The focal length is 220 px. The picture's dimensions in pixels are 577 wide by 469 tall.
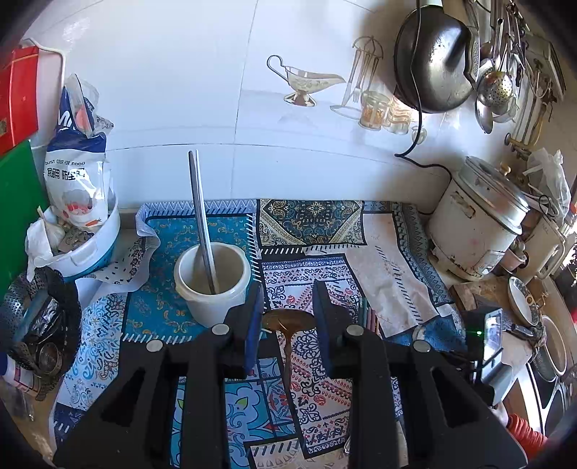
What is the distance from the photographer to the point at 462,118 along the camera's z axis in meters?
0.380

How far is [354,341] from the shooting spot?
7.2cm

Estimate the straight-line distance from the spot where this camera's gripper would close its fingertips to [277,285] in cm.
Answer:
24.1

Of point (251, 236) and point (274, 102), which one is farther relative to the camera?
point (251, 236)

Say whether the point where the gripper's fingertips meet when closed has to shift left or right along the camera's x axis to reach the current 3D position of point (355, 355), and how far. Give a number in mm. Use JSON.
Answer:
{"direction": "right", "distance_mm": 24}

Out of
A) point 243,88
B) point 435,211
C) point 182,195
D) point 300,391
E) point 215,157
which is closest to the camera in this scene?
point 300,391

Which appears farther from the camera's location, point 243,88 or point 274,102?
point 274,102

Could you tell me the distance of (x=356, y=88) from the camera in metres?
0.317

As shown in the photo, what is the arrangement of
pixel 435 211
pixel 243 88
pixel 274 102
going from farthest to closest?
1. pixel 435 211
2. pixel 274 102
3. pixel 243 88

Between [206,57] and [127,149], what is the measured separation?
206mm

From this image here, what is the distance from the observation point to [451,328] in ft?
1.055

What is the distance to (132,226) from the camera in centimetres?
37.3

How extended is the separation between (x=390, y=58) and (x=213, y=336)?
46.2 centimetres

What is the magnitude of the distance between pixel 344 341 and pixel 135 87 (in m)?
0.405

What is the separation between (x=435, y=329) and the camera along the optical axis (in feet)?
1.074

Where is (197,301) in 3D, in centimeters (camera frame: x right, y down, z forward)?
(-9.9, 7.4, 21.8)

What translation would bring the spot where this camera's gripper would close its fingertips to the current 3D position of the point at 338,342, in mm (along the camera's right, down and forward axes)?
(18, 6, -57)

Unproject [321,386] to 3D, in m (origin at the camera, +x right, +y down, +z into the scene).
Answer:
(0.043, 0.207, 0.243)

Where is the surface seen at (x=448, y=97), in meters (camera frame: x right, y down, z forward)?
(0.306, -0.258, 0.282)

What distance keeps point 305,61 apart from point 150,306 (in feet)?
1.481

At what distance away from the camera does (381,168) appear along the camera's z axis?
449mm

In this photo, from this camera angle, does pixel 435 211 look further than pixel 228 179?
Yes

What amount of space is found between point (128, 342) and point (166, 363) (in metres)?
0.273

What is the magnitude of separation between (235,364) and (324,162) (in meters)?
0.402

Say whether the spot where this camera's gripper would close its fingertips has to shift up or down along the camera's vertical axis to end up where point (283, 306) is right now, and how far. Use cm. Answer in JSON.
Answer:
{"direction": "down", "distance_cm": 8.1}

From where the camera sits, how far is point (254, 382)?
0.236m

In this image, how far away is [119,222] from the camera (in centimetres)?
30.1
